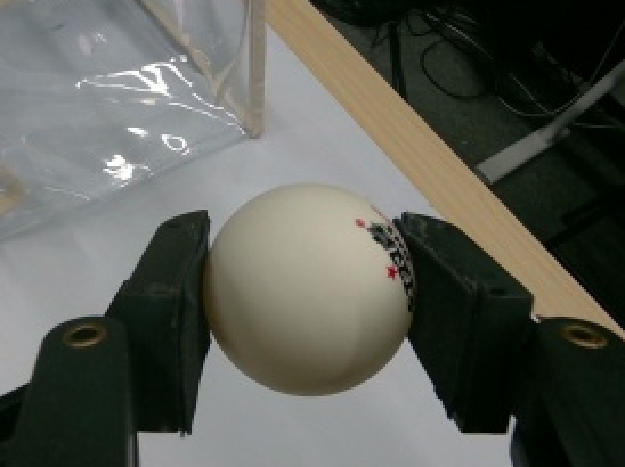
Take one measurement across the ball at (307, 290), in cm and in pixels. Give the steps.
Actual size: about 3.6 cm
Edges: (206, 290), (416, 290)
Apparent size = 416 - 206 = 210 px
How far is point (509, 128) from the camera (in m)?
1.56
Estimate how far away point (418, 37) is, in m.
1.67
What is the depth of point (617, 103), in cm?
138.7
